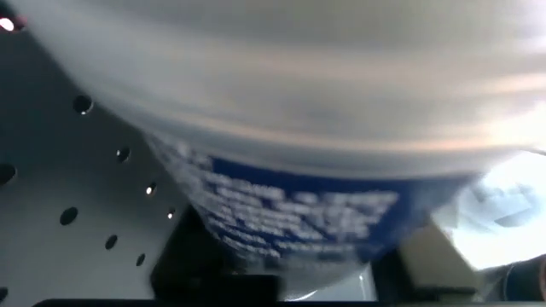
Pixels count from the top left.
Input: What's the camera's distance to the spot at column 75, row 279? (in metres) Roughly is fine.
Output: I'd estimate 0.10 metres.
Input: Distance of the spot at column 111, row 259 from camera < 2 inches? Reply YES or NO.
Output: NO
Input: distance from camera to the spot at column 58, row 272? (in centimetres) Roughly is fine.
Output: Close to 10 centimetres.
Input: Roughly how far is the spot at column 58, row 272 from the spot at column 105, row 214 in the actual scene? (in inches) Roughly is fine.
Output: ~1 inch
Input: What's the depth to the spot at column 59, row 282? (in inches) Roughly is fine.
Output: 4 inches.
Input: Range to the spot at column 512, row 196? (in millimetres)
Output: I'd say 239 millimetres.
